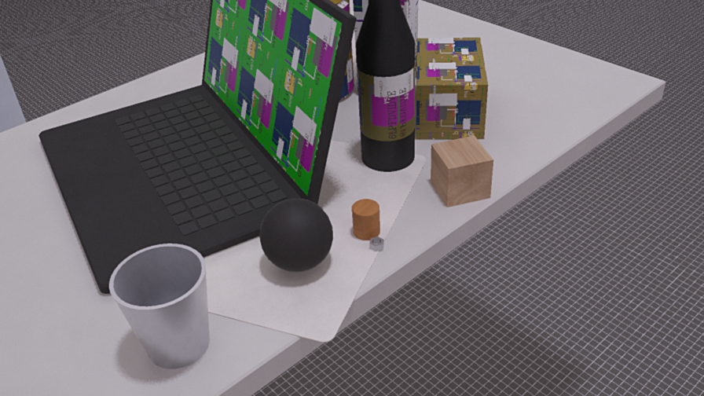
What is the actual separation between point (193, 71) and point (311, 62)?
369 mm

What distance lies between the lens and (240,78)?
816mm

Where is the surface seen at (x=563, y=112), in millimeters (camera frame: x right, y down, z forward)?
(256, -103, 846)

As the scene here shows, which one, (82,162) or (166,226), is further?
(82,162)

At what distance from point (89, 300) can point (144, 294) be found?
3.60 inches

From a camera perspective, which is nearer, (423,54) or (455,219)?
(455,219)

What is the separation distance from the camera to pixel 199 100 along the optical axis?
2.918ft

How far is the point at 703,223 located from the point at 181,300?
161.8 centimetres

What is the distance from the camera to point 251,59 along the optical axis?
78.5 centimetres

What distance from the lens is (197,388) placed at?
546 millimetres

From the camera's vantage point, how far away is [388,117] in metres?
0.722

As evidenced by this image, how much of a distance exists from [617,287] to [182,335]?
130.6cm

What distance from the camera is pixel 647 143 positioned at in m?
2.072

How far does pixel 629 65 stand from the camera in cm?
246.6

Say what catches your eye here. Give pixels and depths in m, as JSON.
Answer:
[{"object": "cup", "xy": [160, 284], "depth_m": 0.577}, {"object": "cylinder", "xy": [365, 219], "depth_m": 0.658}, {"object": "block", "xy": [461, 170], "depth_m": 0.688}, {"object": "ball", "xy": [296, 235], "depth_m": 0.601}]

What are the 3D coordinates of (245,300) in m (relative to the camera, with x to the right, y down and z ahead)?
(-0.094, 0.091, 0.618)

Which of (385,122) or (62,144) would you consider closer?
(385,122)

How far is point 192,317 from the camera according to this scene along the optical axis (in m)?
0.534
